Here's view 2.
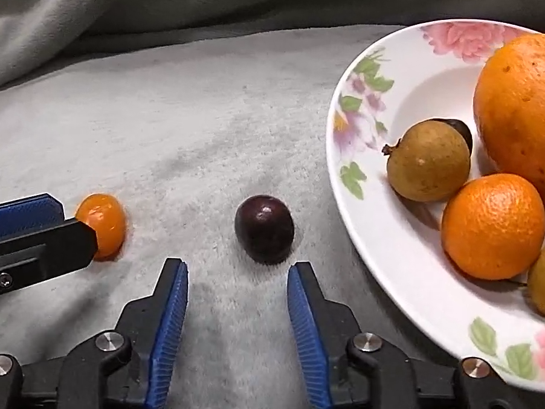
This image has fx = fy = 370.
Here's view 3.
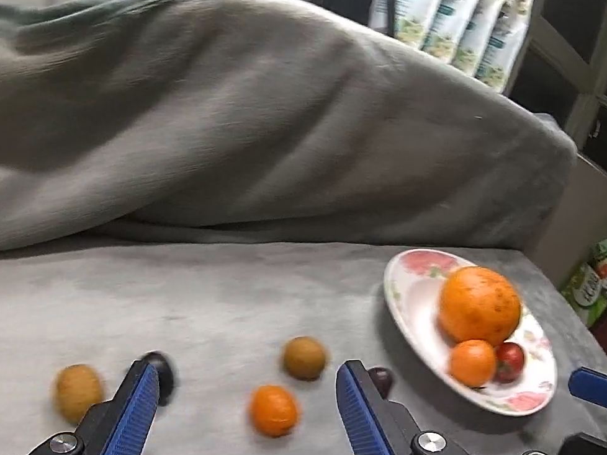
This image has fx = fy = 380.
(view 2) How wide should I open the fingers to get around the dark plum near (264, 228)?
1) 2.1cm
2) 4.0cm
1)
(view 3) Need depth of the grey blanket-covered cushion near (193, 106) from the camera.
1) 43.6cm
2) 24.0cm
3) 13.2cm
2)
